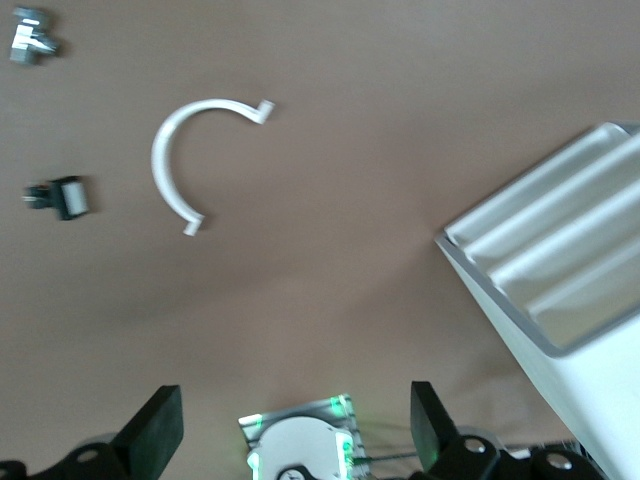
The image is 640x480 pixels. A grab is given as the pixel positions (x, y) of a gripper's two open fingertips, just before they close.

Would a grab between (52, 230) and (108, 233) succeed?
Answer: No

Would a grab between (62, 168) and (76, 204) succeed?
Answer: No

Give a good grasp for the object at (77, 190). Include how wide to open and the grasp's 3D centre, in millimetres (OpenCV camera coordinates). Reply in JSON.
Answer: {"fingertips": [[43, 191], [100, 193]], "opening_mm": 69, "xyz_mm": [-317, -65, 485]}

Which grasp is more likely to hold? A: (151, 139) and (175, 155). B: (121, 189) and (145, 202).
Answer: A

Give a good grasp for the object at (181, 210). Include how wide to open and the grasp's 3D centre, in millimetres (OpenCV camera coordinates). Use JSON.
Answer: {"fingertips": [[156, 124], [181, 139]], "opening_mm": 32, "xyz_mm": [-189, -138, 473]}

